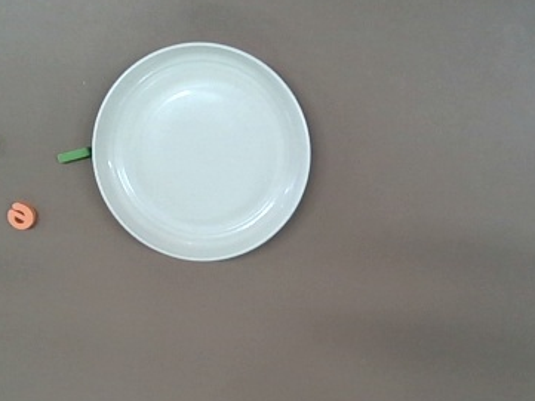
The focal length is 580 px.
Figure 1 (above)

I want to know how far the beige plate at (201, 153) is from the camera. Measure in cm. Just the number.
54.3

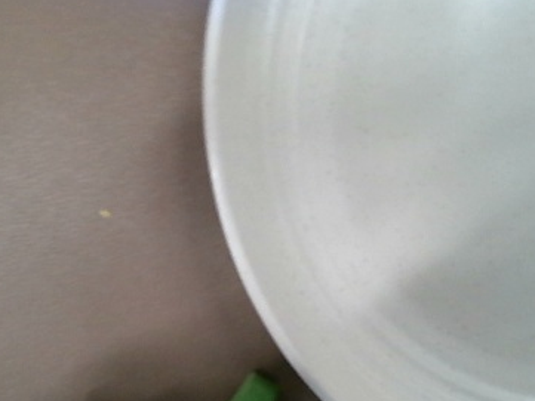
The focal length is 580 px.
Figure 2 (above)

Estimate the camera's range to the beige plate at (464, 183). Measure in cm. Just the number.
14.5

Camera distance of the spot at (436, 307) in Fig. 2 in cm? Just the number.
14.7

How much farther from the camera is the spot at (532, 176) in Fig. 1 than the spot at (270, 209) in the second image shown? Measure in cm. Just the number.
41.4

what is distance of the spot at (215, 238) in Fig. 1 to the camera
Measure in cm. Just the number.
55.0

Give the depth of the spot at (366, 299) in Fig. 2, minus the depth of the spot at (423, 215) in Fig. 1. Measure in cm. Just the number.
-41.0

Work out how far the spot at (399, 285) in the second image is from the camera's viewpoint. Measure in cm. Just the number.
14.6

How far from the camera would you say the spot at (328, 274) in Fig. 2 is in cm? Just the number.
14.2

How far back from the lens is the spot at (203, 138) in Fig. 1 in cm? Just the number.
54.1

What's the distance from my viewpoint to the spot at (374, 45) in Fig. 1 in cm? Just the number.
52.9

